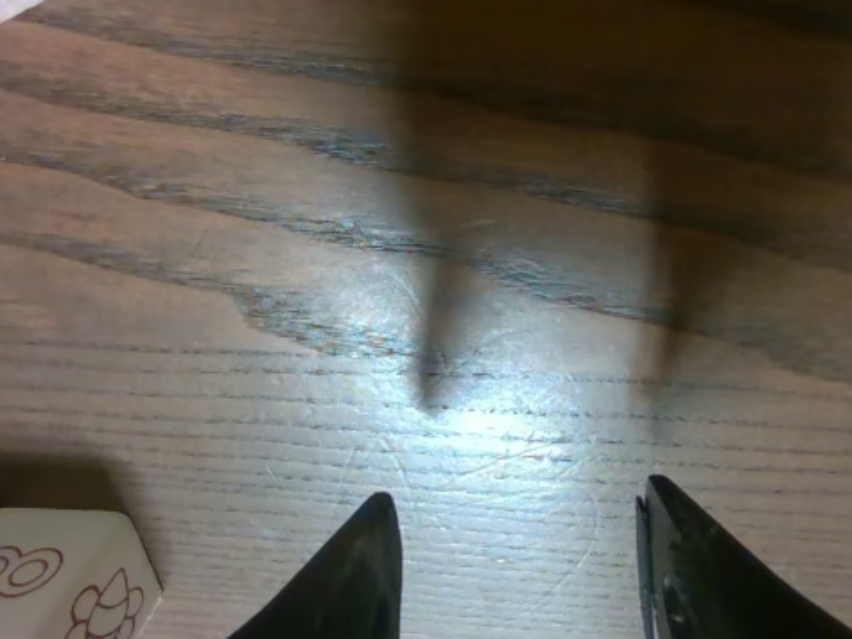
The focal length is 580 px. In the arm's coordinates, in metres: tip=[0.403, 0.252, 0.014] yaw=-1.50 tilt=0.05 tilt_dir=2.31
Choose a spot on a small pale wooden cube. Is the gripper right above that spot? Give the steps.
Small pale wooden cube: at (45, 582)
Where the gripper would land: (508, 449)
Error right in the image ≈ -0.093 m
Error up in the image ≈ -0.026 m
Image right, in the arm's axes = (cos(yaw), sin(yaw)) = (cos(-1.50), sin(-1.50)) = (0.071, -0.997)
Image up, in the arm's axes = (-sin(yaw), cos(yaw)) = (0.997, 0.071)
Move = error right · image right + error up · image up = -0.093 · (0.071, -0.997) + (-0.026) · (0.997, 0.071) = (-0.033, 0.091) m
Goal = tip + move = (0.403, 0.252) + (-0.033, 0.091) = (0.370, 0.343) m
Length of the move = √((-0.033)² + 0.091²) = 0.097 m
Lined up (within 0.02 m)? 0.097 ≥ 0.02, so no
